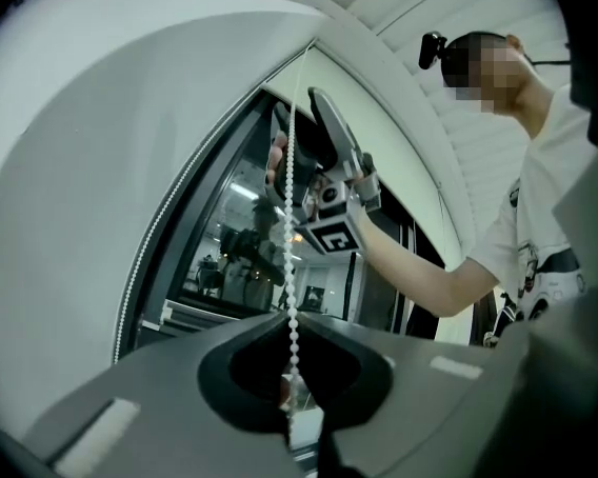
When the point at (233, 315) and the point at (414, 202) are compared by camera distance, the farther is the point at (414, 202).
From the lens, the point at (204, 115) is about 11 inches away.
As the crow flies, the point at (429, 180) to the point at (226, 315) is 63 inches.
In camera coordinates, the point at (280, 180) has a depth of 7 inches.
In terms of distance to the camera, between the point at (226, 315) and the point at (167, 262) the larger belongs to the point at (226, 315).
Seen from the camera, the point at (429, 180) lies at a depth of 42 inches.
The Euclidean distance from the point at (204, 115) to the point at (233, 315) measures 17 inches.
